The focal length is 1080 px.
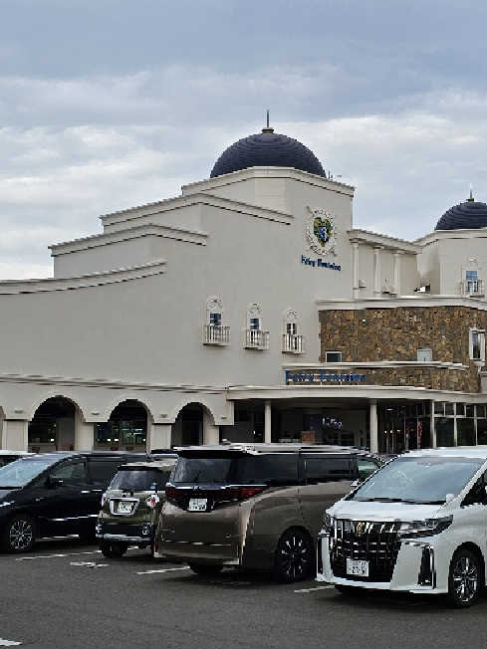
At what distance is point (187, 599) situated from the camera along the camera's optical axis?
13391 millimetres

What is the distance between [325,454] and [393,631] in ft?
18.8

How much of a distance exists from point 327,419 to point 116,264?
1173cm

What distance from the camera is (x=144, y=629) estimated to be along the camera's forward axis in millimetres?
11033

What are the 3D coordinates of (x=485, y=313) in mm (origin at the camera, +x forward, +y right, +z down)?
(50525, 11403, -527)

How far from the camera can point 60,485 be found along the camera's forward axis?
20.1m

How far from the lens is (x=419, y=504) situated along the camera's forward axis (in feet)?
42.4

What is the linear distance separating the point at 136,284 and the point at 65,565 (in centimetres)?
2574

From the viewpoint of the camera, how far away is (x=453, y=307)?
49012 mm

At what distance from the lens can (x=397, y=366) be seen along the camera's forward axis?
154 ft

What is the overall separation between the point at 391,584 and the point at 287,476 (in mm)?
3540

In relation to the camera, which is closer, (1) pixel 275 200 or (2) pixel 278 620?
(2) pixel 278 620

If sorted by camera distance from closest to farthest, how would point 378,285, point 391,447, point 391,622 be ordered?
point 391,622, point 391,447, point 378,285

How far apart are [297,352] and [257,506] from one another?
35001 millimetres

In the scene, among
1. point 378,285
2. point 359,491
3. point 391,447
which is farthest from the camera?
point 378,285

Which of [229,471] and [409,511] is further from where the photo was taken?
[229,471]

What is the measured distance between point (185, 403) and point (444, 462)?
30.4 meters

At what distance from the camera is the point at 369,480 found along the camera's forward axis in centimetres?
1406

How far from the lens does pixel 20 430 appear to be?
3765 centimetres

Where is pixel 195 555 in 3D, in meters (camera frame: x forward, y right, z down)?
(14.95, -0.64, 3.14)

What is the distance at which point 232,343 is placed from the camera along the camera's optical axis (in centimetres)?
4655

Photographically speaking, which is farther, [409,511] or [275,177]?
[275,177]

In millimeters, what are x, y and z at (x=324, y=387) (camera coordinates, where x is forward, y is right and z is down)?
(44582, 3322, 2599)
